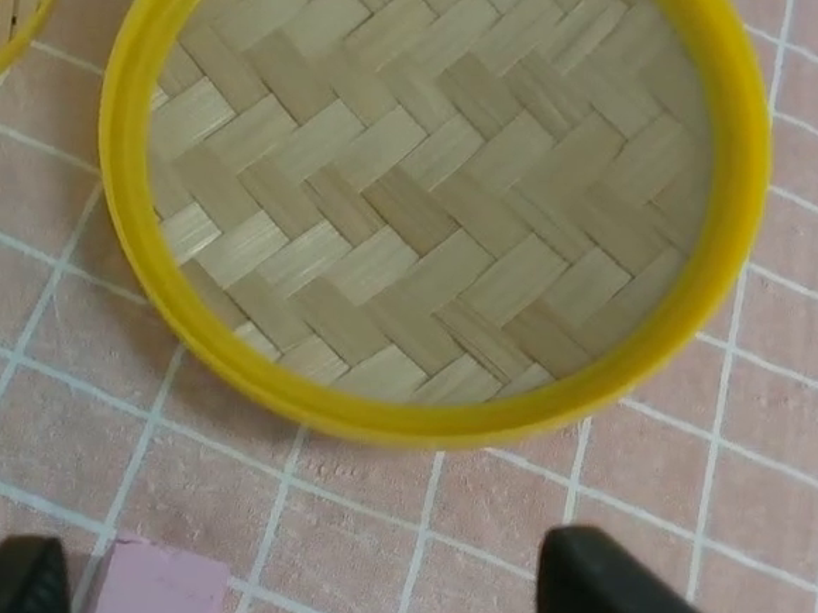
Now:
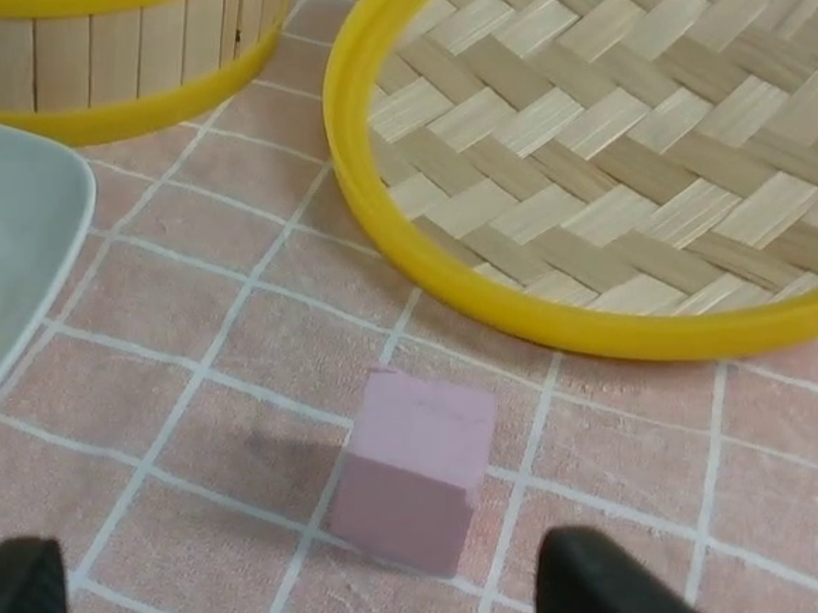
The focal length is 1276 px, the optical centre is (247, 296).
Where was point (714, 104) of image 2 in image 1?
[485, 141]
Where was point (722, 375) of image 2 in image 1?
[442, 455]
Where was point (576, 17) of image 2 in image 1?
[366, 14]
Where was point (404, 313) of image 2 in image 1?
[163, 385]
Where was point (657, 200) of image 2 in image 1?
[419, 250]
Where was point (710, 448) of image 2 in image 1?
[417, 541]
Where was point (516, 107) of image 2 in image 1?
[298, 121]
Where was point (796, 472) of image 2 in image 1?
[486, 563]
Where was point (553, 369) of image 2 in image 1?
[295, 450]
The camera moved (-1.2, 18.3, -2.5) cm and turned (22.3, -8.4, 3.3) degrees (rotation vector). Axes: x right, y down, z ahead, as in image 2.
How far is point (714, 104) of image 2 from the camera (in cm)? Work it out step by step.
Match in image 1: (485, 141)
Lens distortion: small
Corrected for the turn = (485, 141) rotated by (-22.3, 8.4, -3.3) degrees = (702, 631)
Shift in y = 631 − 104 = 527 px
Pixels from centre = 631 − 296 = 335 px
Depth = (focal length × move down − pixels from centre × move ahead) / shift = (1276 × 18.3 − 335 × (-2.5)) / 527 = (23350.8 − (-837.5)) / 527 = 24188.3 / 527 = 45.9 cm
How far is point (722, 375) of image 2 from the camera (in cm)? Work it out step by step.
Match in image 1: (442, 455)
Lens distortion: small
Corrected for the turn = (442, 455) rotated by (-22.3, 8.4, -3.3) degrees = (711, 1013)
Shift in y = 1013 − 375 = 638 px
Pixels from centre = 1013 − 296 = 717 px
Depth = (focal length × move down − pixels from centre × move ahead) / shift = (1276 × 18.3 − 717 × (-2.5)) / 638 = (23350.8 − (-1792.5)) / 638 = 25143.3 / 638 = 39.4 cm
